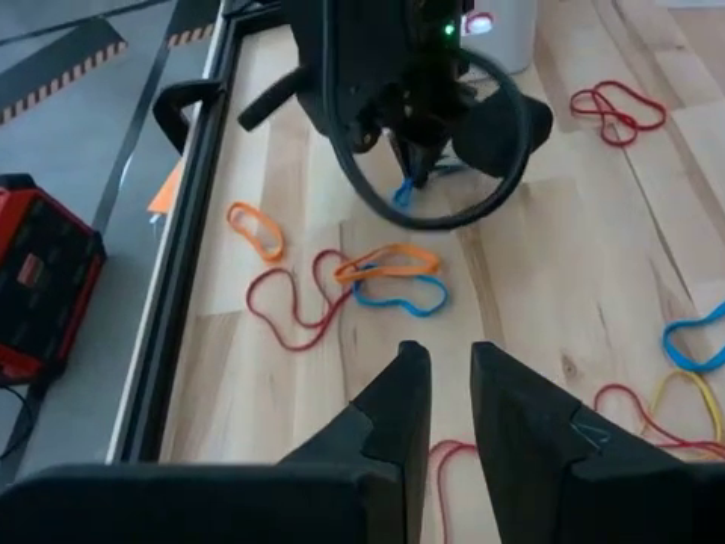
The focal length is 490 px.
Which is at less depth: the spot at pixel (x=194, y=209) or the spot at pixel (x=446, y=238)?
The spot at pixel (x=446, y=238)

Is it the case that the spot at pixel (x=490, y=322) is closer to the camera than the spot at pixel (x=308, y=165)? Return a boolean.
True

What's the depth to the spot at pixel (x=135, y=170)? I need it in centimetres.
199.8 cm

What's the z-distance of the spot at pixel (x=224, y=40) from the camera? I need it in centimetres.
59.6 cm

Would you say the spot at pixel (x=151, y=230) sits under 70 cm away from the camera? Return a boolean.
False

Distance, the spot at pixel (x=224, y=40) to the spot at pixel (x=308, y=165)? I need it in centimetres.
25.3 cm

